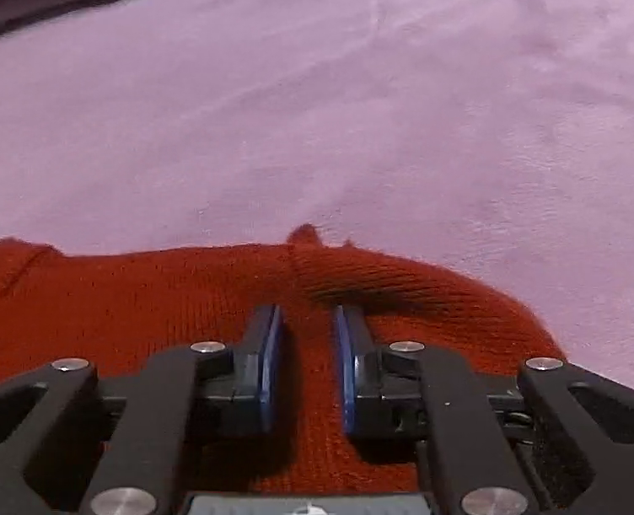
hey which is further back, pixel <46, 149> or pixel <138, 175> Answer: Pixel <46, 149>
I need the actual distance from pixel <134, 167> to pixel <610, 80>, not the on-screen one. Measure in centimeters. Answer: Around 21.2cm
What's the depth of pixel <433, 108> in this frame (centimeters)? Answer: Around 24.7cm
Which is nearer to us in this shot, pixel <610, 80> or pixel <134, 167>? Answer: Pixel <610, 80>
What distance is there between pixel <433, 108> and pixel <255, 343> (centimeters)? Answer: Around 16.3cm
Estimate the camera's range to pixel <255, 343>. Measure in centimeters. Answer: Around 11.6cm
